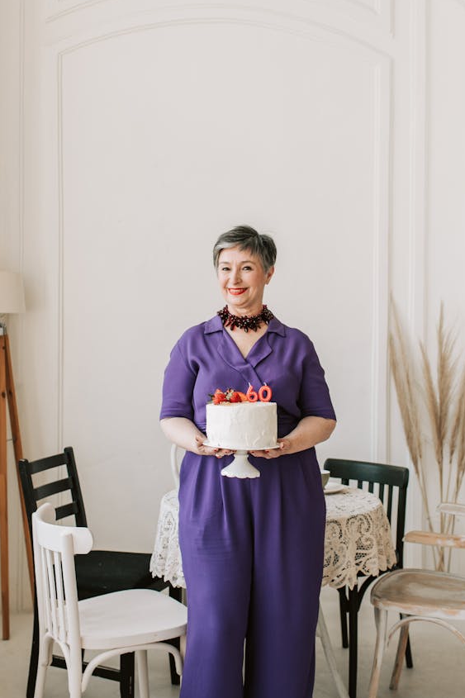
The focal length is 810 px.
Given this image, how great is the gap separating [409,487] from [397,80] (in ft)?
6.73

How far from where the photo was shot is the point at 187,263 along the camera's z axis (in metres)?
3.98

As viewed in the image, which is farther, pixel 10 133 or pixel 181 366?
pixel 10 133

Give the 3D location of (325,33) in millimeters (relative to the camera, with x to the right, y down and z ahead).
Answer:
(459, -1565, 4021)

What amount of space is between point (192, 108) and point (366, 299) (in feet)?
4.17

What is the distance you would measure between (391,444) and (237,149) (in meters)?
1.66

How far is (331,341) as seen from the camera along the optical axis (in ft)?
13.3

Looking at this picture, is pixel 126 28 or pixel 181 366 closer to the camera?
pixel 181 366

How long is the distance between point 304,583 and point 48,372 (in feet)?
6.56

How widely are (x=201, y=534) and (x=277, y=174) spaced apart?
7.26ft

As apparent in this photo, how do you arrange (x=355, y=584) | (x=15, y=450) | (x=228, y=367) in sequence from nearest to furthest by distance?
(x=228, y=367), (x=355, y=584), (x=15, y=450)

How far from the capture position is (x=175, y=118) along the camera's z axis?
397 centimetres

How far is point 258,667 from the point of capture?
2.36 meters

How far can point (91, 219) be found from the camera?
13.0 feet

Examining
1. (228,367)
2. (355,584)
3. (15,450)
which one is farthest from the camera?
(15,450)

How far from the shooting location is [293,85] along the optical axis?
4010 mm

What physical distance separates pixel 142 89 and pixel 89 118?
0.29 meters

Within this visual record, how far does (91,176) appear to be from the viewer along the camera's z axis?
3.94 metres

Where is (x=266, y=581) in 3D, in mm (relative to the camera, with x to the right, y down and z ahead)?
(98, 671, 2334)

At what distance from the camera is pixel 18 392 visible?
3.91 metres

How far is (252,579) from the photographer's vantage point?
7.74 feet

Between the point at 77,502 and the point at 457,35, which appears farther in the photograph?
the point at 457,35

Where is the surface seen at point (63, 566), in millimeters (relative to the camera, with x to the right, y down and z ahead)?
(-485, 623, 2322)
